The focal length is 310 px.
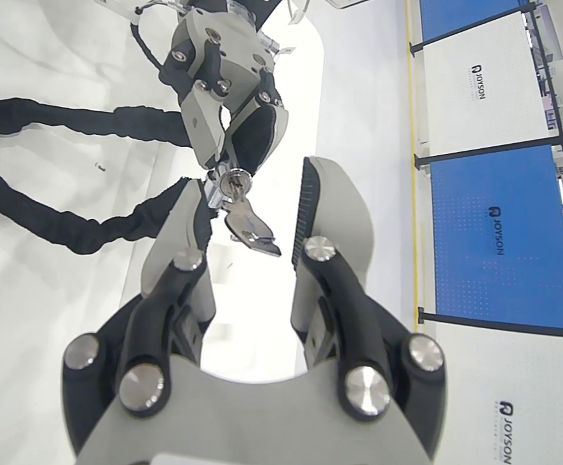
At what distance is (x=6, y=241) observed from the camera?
9.52 inches

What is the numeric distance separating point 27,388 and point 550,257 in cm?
300.5

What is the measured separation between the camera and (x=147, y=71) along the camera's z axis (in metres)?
0.35

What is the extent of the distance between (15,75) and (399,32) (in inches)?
149.73

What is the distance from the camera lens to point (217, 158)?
0.16 m

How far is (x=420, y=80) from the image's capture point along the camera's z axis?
126.30 inches

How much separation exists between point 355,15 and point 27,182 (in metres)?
2.80

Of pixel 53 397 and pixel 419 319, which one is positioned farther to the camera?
pixel 419 319

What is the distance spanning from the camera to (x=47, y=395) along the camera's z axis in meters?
0.27

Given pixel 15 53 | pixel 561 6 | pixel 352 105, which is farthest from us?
pixel 561 6

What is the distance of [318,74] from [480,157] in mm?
2679

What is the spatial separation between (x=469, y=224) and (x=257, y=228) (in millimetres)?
3015

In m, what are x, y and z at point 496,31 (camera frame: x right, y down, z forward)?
(2.103, -1.921, 2.841)

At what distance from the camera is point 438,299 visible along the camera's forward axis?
2.74 meters

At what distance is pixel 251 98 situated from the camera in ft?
0.67

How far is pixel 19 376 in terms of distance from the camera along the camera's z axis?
9.97 inches

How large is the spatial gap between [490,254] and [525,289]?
1.056ft

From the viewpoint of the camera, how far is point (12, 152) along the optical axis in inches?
9.49

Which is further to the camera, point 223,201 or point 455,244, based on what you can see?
point 455,244

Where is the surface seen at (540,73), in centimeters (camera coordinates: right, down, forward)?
(225.3, -135.9, 261.0)

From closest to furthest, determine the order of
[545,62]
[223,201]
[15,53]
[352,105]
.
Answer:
[223,201], [15,53], [352,105], [545,62]

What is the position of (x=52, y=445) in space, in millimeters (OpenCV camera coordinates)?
(-206, 196, 274)
